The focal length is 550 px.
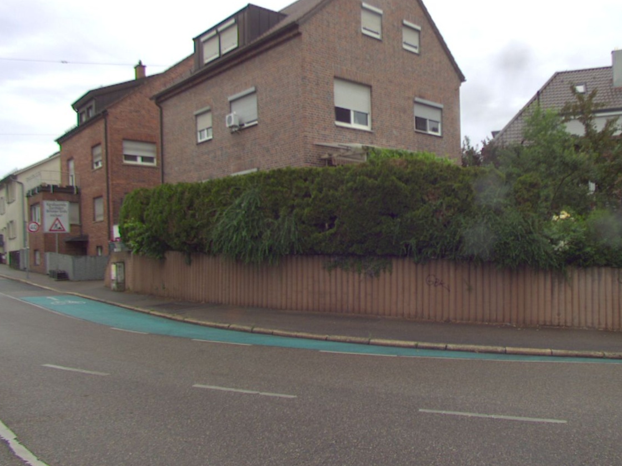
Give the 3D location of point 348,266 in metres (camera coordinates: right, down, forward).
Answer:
(1.04, 0.91, 15.19)

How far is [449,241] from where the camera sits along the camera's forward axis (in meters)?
13.8

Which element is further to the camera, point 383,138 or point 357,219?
point 383,138

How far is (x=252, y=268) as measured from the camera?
16.8 metres

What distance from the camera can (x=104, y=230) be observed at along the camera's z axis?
3193 centimetres

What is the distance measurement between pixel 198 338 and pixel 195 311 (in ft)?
14.8

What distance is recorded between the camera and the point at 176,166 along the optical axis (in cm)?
2546

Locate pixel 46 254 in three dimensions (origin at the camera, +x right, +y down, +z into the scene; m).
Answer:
(-15.16, 1.27, 34.12)

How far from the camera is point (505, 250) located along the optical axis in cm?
1341

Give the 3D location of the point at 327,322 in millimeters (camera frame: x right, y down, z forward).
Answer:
(419, 2211, 14077)

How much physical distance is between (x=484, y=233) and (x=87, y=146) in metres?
27.4

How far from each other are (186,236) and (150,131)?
1606cm

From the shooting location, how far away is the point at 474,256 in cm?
1379

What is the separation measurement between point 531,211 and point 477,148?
46.1 feet

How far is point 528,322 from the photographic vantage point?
13595 mm

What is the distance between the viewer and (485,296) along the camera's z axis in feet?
45.5

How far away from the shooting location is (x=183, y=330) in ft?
44.0

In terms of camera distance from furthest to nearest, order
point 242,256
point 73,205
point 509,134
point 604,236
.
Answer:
point 73,205 > point 509,134 > point 242,256 > point 604,236

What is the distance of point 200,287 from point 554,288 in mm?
10956

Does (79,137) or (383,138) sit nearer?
(383,138)

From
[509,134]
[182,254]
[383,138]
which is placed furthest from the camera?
[509,134]

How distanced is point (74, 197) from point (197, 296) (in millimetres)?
19988

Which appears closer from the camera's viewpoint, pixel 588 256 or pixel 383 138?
pixel 588 256
